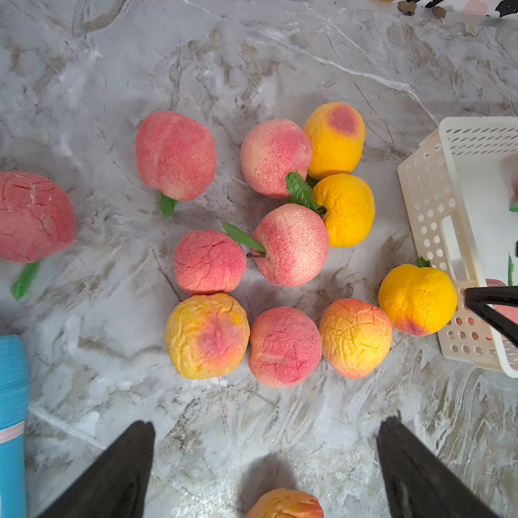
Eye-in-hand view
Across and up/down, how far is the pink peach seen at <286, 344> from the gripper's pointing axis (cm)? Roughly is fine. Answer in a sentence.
The alignment correction needed for the pink peach seen at <286, 344> in the gripper frame is 2 centimeters right and 7 centimeters down.
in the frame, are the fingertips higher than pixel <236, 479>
Yes.
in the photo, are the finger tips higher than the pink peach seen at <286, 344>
No.
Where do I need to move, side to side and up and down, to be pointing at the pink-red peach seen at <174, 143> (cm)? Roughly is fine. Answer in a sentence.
The move is 7 centimeters left and 7 centimeters up.
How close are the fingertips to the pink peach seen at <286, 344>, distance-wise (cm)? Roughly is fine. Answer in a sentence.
The gap is 14 centimeters.
